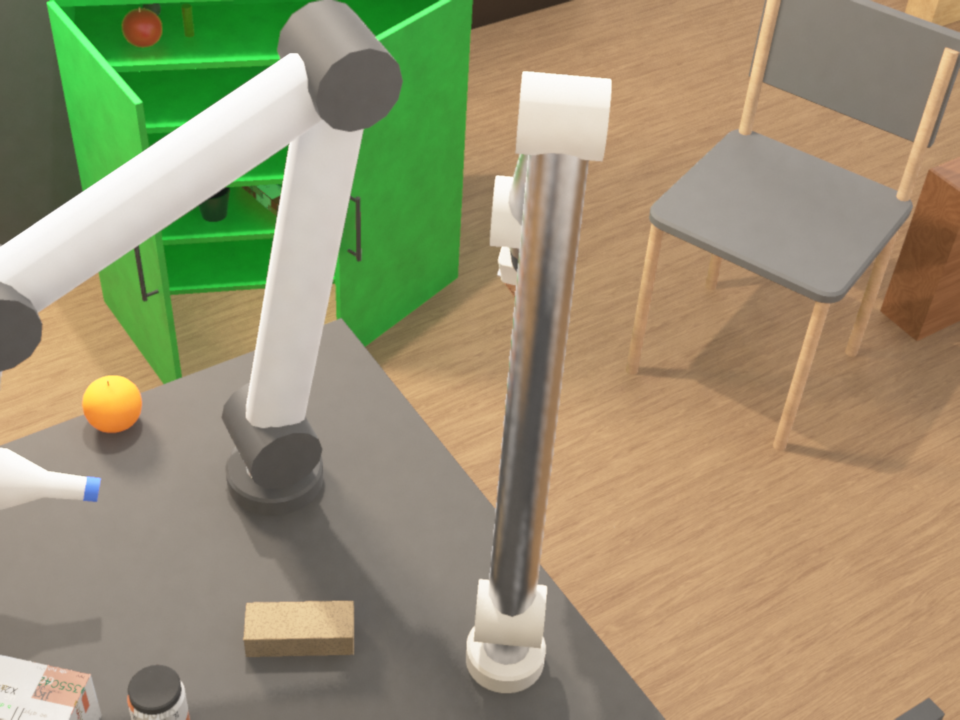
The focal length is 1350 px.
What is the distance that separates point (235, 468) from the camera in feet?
6.232

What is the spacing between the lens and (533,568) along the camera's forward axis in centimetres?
159.3

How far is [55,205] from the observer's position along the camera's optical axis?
3.262 metres

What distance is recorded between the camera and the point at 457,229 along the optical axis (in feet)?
10.542

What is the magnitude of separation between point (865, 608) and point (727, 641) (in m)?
0.299

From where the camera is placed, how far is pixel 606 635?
102.40 inches

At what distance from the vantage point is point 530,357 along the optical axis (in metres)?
1.410

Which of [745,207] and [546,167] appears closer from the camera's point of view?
[546,167]

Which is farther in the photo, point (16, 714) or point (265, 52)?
point (265, 52)

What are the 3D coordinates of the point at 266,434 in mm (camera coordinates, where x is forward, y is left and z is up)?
(1801, 284, -99)

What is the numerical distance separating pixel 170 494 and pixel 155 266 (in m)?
0.915

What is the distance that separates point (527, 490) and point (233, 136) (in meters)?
0.506

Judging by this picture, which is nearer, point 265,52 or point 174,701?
point 174,701

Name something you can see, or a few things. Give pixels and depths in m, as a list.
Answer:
- jar [157,695]: 1.550 m

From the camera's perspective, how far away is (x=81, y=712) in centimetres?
158.1

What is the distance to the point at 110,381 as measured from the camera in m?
1.951

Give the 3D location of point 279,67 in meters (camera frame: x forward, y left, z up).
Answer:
(1.489, 0.221, 0.322)

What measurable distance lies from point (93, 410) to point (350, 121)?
680mm
